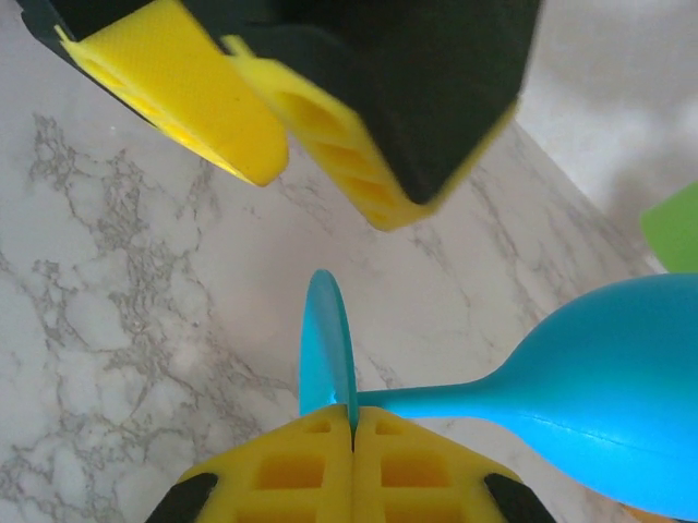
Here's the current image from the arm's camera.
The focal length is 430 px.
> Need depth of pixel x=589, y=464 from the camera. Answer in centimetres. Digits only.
11.9
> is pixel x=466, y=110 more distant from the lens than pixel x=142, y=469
No
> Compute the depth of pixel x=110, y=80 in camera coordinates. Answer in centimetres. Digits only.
9.8
